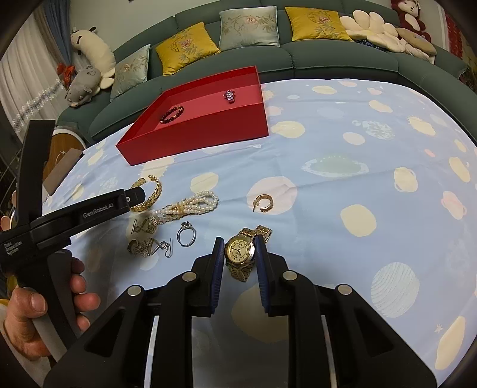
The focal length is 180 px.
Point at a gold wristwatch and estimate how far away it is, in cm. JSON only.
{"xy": [239, 248], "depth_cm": 12.0}
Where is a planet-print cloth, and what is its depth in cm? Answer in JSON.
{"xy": [368, 173], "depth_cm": 15.7}
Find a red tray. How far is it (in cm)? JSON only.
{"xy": [209, 121], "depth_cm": 21.7}
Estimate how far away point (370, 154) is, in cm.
17.0
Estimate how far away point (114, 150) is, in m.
0.36
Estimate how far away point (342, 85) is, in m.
0.30
